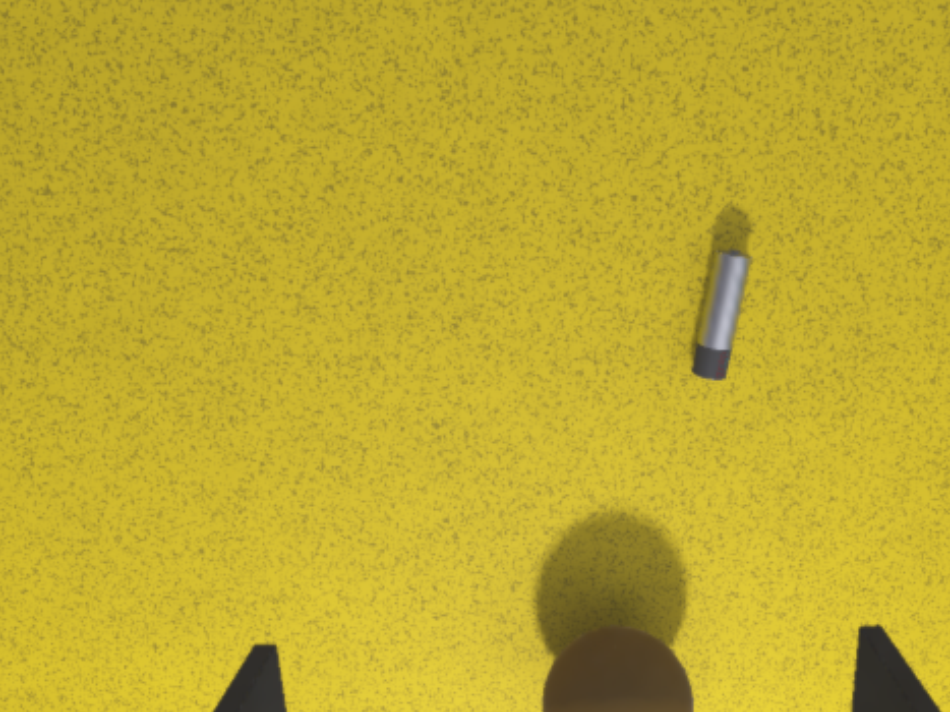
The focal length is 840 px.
> find the forward offset of the ball at (617, 704) from the fingertips along the gripper's pointing direction
(in centimetres) Say it as you would aloud.
Nineteen centimetres.
> Along the approach axis only, how far from the fingertips to the battery at (721, 314) in centimetres? Say it as you would aloud.
Twenty-three centimetres.
> What forward advance puts the fingertips level with the surface at (934, 367) in centimetres? Say it as you would aloud.
Twenty-five centimetres.
> In gripper-forward terms, how far away is the surface at (698, 338) from the tips in centimetres? Say it as you would aloud.
Twenty-four centimetres.
> hmm, the battery at (721, 314)... left of my hand or right?
Right.
> Left or right: which way must the jaws travel to line up with the ball at (617, 704)?
Right.
> In the gripper's own frame, what's the up/down move from the current aim to the battery at (721, 314) in centimetres? Say it as you would aloud.
One centimetre up.
> Exercise: find the lateral displacement from the fingertips to the surface at (698, 338). (in centimetres) Say it as you would aloud.
Six centimetres to the right.
